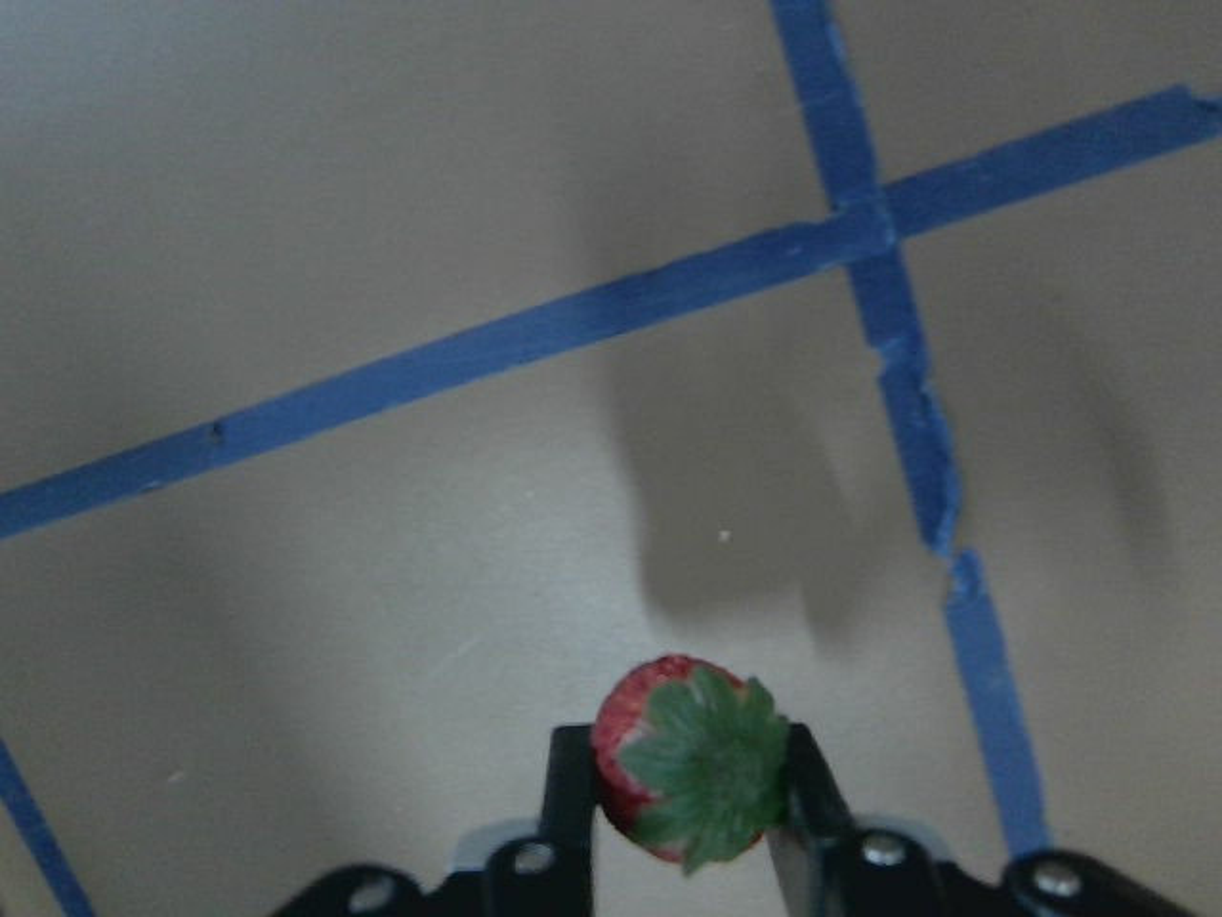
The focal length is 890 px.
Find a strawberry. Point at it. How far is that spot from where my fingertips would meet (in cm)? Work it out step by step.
Where the fingertips would meet: pixel (680, 780), depth ≈ 16.0 cm
Strawberry: pixel (690, 736), depth ≈ 13.3 cm
Ahead = object depth - fingertip depth = 13.3 - 16.0 = -2.7 cm
Right of the fingertips ≈ -0.1 cm
Down from the fingertips ≈ -1.7 cm
Total distance = √(ahead² + right² + down²) = √((-2.7)² + (-0.1)² + (-1.7)²) = 3.2 cm
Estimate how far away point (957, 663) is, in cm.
17.3
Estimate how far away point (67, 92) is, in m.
0.175
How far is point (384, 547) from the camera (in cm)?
18.8
